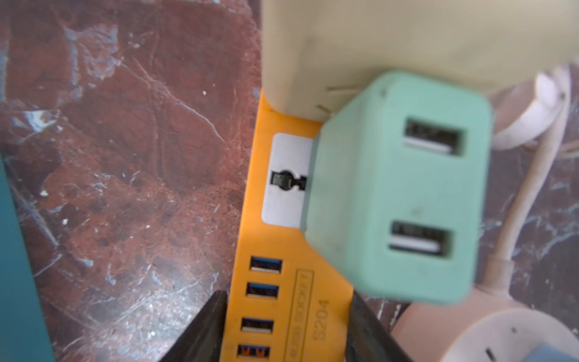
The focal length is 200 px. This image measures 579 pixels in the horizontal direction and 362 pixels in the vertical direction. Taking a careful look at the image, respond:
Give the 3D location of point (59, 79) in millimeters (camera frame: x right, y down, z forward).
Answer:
(-109, -47, 99)

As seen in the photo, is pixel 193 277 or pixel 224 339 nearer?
pixel 224 339

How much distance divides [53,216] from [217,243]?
3.06 inches

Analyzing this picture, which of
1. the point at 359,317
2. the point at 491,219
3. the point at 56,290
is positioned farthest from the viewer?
the point at 491,219

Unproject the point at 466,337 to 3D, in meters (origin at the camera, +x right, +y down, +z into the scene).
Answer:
(0.083, 0.066, 0.092)

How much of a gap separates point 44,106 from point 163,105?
54mm

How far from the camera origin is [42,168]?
9.7 centimetres

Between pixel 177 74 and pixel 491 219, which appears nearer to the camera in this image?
pixel 177 74

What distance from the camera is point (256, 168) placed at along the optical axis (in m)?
0.079

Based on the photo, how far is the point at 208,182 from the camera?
0.350 ft

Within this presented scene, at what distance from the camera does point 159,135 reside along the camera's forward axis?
0.104 metres

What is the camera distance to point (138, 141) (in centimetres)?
10.3

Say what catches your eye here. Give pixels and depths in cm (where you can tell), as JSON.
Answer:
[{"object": "mint-green plug", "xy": [398, 194]}, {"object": "beige adapter", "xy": [375, 40]}, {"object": "orange socket strip", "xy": [281, 313], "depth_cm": 7.9}]

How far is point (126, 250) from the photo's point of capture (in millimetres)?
101

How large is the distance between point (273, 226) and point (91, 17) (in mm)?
133

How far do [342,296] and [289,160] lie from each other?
0.055 meters

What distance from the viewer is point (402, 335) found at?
109 mm

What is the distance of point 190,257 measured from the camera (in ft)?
0.343
